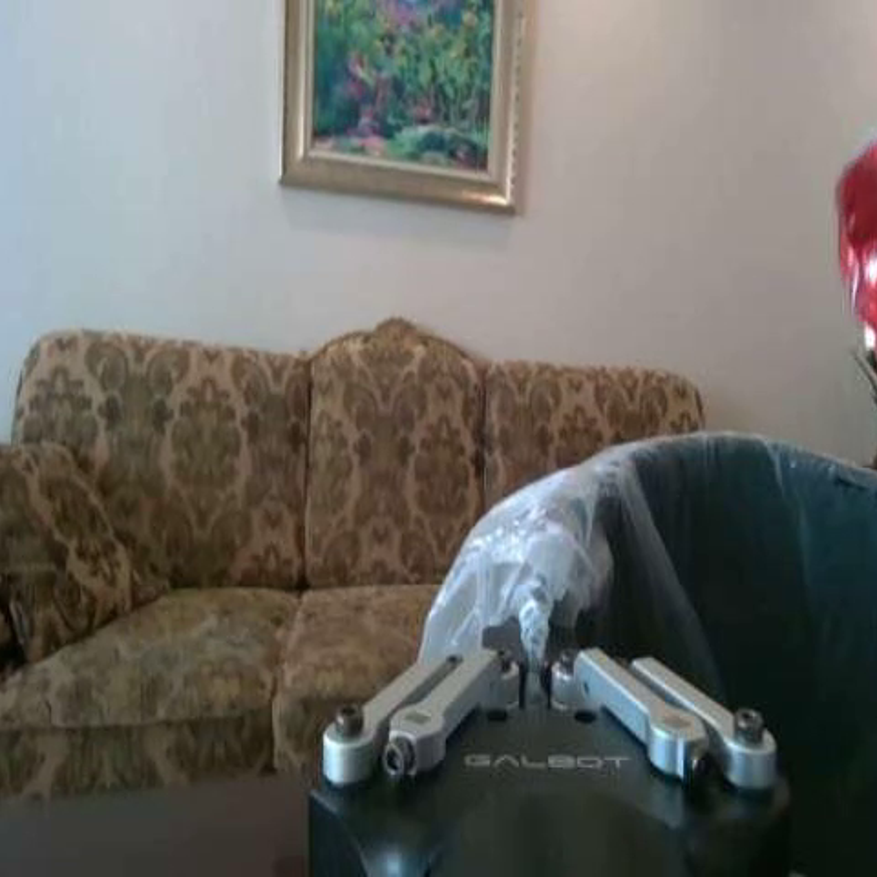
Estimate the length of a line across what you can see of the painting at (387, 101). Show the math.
True span ≈ 79.2 cm
Opposite edges: (286, 98), (518, 106)
Apparent span = √((518 - 286)² + (106 - 98)²) = 232 px
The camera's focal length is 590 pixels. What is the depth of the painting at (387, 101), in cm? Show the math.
Distance = focal length · true span / apparent span = 590 · 79.2 / 232 = 201.4 cm
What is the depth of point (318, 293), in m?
2.027
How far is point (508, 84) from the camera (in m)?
2.114
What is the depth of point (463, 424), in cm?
186.2
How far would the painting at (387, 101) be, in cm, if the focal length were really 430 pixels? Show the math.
Distance = focal length · true span / apparent span = 430 · 79.2 / 232 = 146.8 cm
